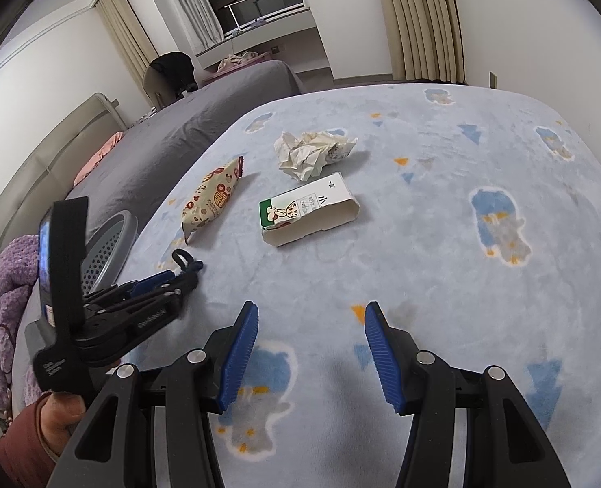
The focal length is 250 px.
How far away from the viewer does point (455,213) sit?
18.3 centimetres
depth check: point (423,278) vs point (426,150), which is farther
point (426,150)
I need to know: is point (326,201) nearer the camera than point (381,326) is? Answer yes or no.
no
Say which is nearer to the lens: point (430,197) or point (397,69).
point (430,197)
